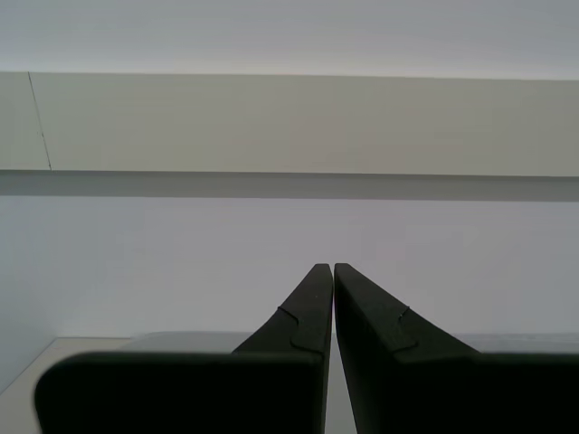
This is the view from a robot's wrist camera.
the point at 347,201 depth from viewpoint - 50 centimeters
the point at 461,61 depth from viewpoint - 42 centimeters
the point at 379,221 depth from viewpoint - 52 centimeters
